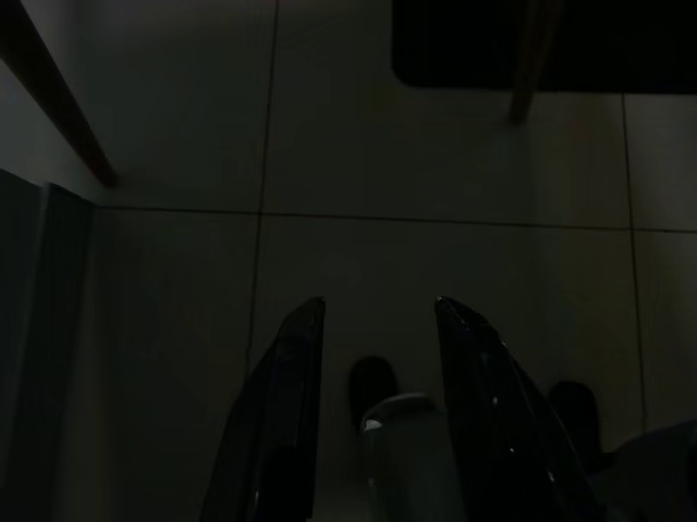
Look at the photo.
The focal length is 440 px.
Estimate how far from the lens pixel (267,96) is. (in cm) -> 70.5 cm
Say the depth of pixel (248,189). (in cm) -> 67.6 cm
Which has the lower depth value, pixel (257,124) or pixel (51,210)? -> Pixel (51,210)
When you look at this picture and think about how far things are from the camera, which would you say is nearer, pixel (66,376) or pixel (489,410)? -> Pixel (489,410)
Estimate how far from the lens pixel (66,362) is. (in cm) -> 62.0 cm
